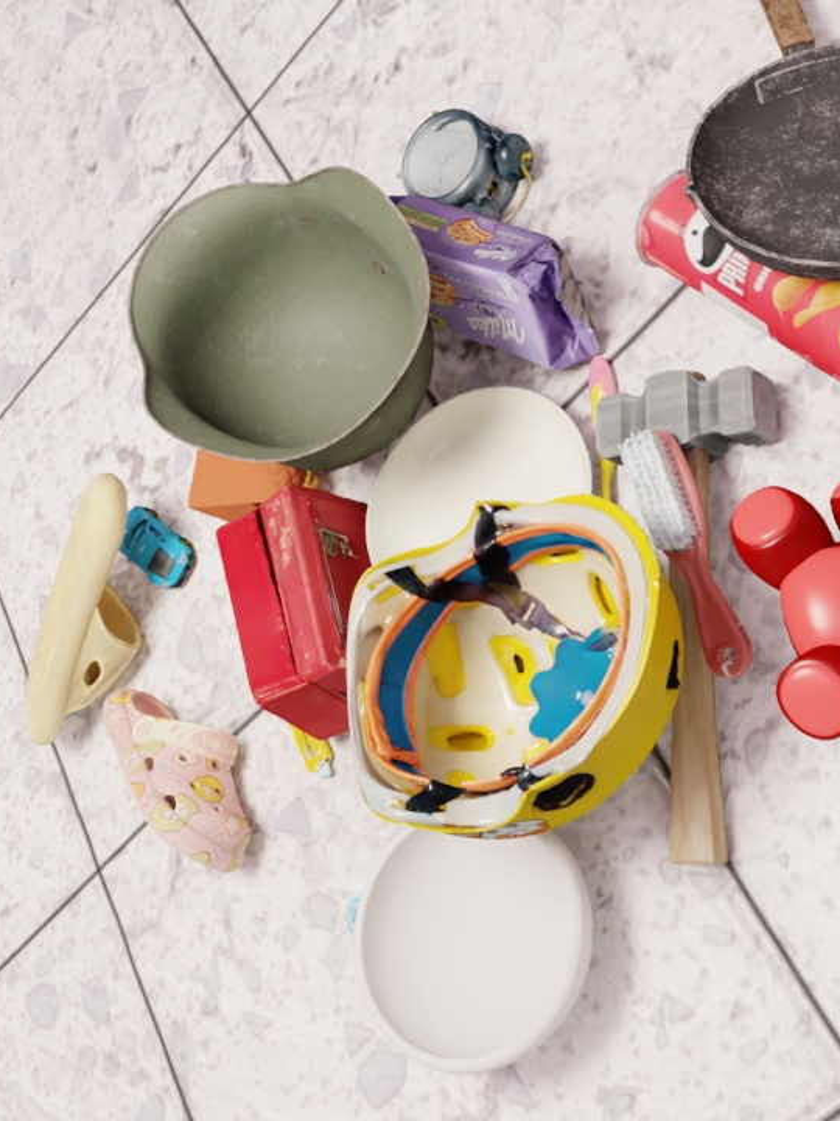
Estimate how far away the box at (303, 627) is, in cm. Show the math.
Opposite edges: (296, 483), (296, 728)
Physical span across the view ~ 18.4 cm
Span in pixels = 728 - 483 = 245 px
Focal length ~ 1430 px
Depth = focal length * physical span / span in pixels = 1430 * 18.4 / 245 = 107.4 cm
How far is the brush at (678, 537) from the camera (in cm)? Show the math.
Opposite edges: (637, 432), (739, 676)
Physical span across the view ~ 16.7 cm
Span in pixels = sqrt((739 - 637)**2 + (676 - 432)**2) = 264 px
Depth = focal length * physical span / span in pixels = 1430 * 16.7 / 264 = 90.5 cm
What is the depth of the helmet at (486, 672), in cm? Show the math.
Opposite edges: (517, 502), (517, 838)
Physical span across the view ~ 21.2 cm
Span in pixels = 838 - 502 = 336 px
Depth = focal length * physical span / span in pixels = 1430 * 21.2 / 336 = 90.2 cm
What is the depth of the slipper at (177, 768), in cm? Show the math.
Opposite edges: (150, 694), (219, 871)
Physical span across the view ~ 15.3 cm
Span in pixels = sqrt((219 - 150)**2 + (871 - 694)**2) = 190 px
Depth = focal length * physical span / span in pixels = 1430 * 15.3 / 190 = 115.2 cm
